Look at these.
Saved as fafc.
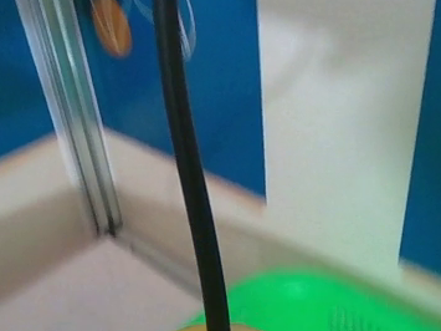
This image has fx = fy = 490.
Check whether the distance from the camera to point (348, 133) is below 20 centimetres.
No.

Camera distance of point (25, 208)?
58.5 centimetres.

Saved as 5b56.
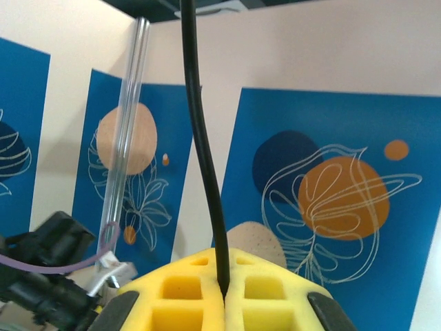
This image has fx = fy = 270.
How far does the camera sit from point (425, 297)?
43.2 centimetres.

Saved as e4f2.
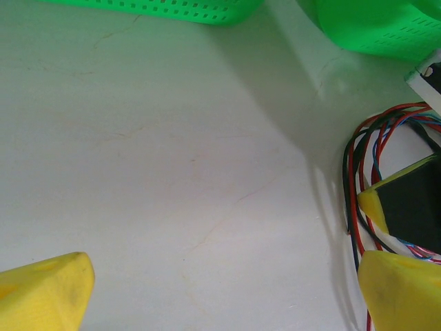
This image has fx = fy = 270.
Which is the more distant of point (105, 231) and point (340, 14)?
Point (340, 14).

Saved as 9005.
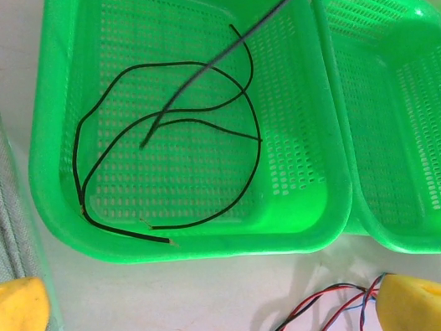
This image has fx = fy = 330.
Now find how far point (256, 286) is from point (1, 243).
24.0 centimetres.

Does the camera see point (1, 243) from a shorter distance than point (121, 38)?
Yes.

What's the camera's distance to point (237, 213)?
35.8 centimetres.

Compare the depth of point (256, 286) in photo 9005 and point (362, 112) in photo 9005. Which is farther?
Point (362, 112) in photo 9005.

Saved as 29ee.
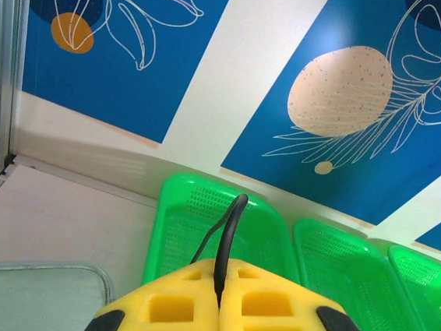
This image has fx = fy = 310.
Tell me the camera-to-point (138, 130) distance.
55.8 centimetres.

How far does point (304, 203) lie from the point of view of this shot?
68.2 centimetres.

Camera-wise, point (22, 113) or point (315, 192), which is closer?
Point (22, 113).

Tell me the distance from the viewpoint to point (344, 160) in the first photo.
35.3 centimetres.

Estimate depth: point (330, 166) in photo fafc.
36.3 centimetres.

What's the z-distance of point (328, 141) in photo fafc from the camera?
35.5 centimetres.

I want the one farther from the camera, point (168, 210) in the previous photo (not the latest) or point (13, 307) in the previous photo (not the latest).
Point (168, 210) in the previous photo (not the latest).

